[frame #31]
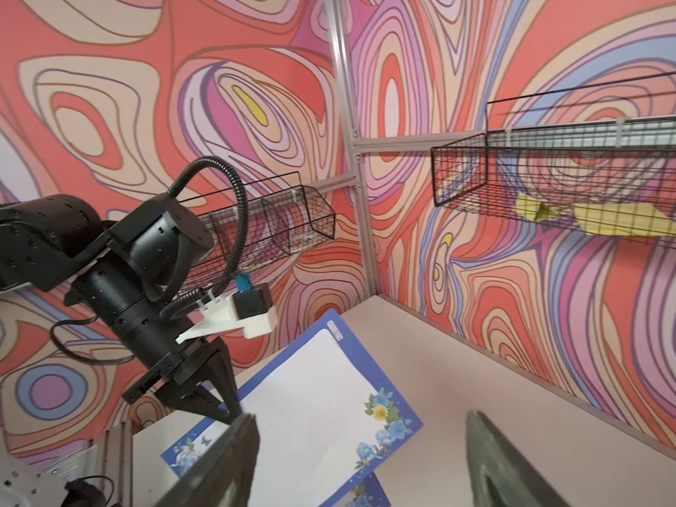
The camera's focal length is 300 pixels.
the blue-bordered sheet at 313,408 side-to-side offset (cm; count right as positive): -6.0
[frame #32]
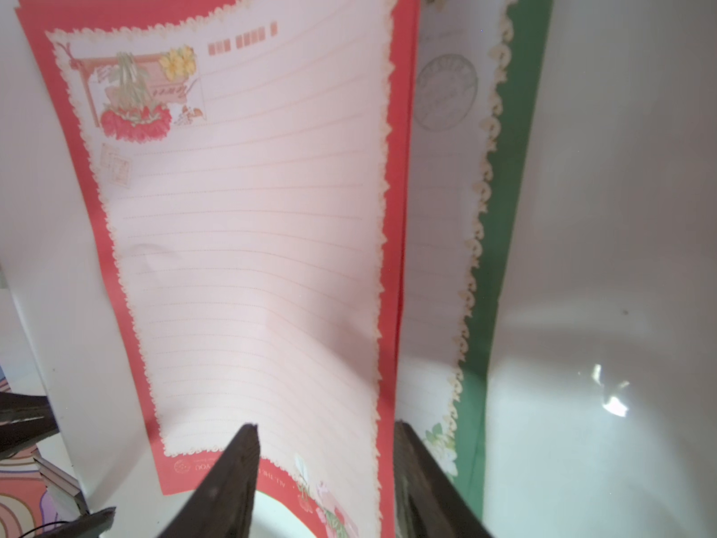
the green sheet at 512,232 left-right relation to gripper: right
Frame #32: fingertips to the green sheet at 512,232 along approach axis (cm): 2.7
